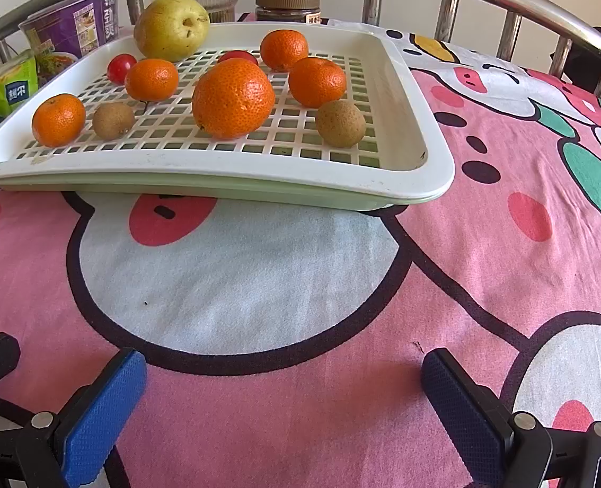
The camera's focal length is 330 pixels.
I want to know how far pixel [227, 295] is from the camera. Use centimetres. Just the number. 12.7
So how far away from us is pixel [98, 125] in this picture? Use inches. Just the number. 6.4
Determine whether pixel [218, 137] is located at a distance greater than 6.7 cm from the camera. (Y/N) Y
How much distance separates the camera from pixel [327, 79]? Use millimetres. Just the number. 181
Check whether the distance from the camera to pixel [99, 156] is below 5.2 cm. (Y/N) N
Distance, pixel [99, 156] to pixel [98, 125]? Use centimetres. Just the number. 6.1
